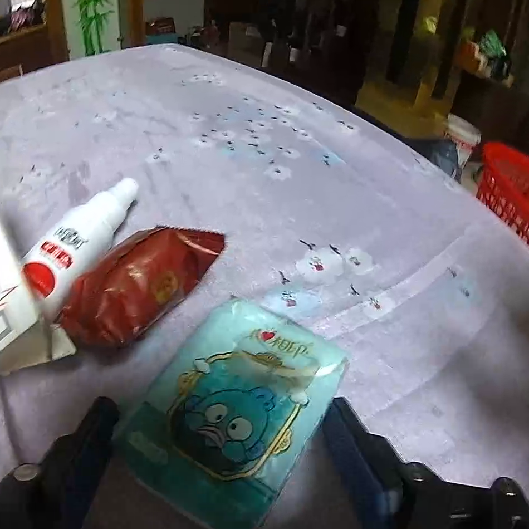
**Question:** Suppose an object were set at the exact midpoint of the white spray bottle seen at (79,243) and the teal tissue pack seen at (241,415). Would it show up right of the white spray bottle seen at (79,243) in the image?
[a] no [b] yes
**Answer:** [b] yes

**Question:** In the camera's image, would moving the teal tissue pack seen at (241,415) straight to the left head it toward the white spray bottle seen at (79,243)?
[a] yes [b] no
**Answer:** [a] yes

